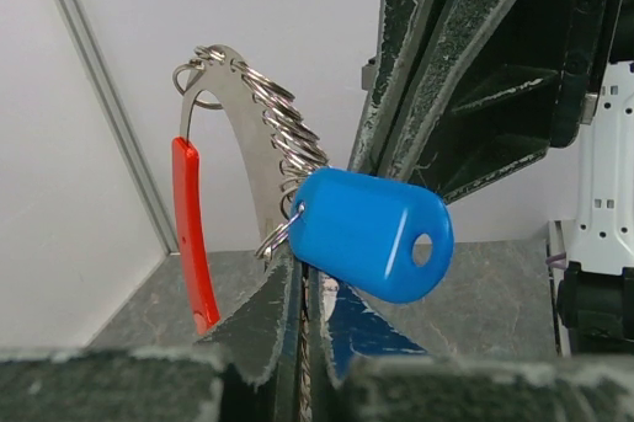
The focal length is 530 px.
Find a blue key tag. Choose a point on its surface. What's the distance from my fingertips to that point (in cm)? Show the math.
Where the fingertips would meet: at (306, 251), depth ≈ 14.9 cm
Blue key tag: at (368, 214), depth ≈ 11.7 cm
Forward = object depth - fingertip depth = 11.7 - 14.9 = -3.2 cm
Right of the fingertips ≈ 1.4 cm
Down from the fingertips ≈ -1.2 cm
Total distance = √(forward² + right² + down²) = √((-3.2)² + 1.4² + (-1.2)²) = 3.7 cm
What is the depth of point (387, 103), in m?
0.12
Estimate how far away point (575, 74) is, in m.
0.15
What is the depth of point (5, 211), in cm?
78.5
